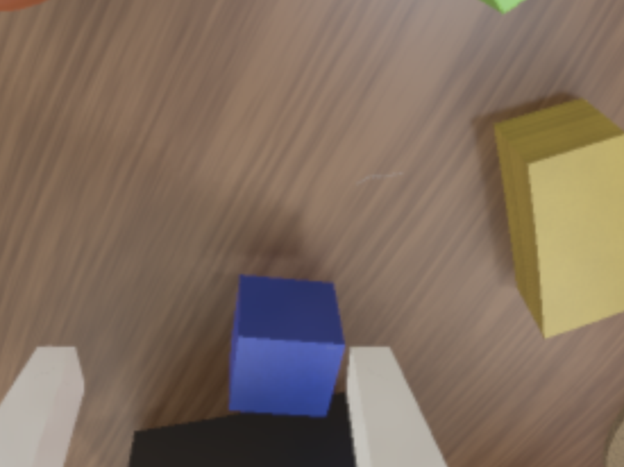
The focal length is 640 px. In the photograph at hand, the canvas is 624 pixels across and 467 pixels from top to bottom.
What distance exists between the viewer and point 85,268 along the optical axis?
0.148m

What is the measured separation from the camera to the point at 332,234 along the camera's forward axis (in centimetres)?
14.9

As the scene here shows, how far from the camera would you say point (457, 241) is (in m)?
0.153

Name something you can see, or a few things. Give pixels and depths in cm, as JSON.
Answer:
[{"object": "block", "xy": [568, 214], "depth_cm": 12.7}, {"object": "cube", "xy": [284, 345], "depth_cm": 13.5}]

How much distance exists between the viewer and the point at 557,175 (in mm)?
122

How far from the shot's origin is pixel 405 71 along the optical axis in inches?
5.10

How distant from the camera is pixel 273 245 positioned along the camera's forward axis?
0.149 meters

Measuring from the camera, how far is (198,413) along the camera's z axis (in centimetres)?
17.7
